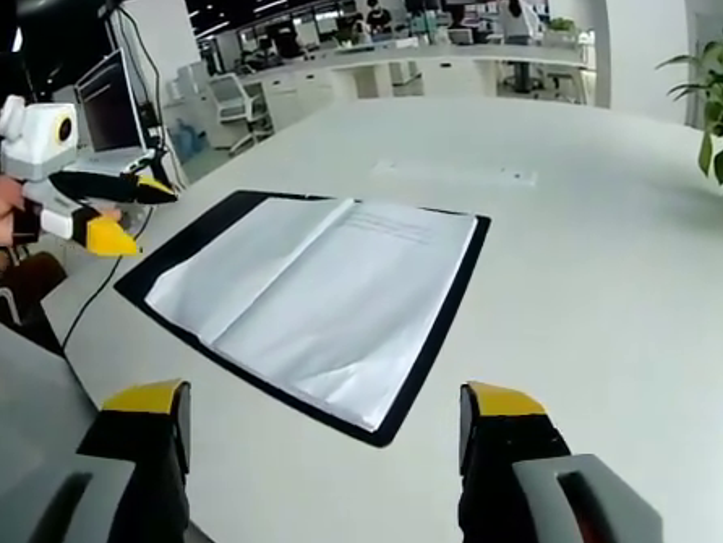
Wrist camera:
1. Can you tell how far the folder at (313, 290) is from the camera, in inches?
Approximately 14.2 inches.
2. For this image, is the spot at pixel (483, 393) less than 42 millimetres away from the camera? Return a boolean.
False
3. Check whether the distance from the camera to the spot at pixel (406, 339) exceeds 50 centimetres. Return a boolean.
False
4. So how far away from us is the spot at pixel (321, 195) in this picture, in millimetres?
Roughly 558 millimetres.
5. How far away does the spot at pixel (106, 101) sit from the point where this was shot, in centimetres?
Estimated at 54.4 centimetres.
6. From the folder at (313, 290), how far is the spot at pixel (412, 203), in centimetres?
Best guess: 21.5 centimetres.
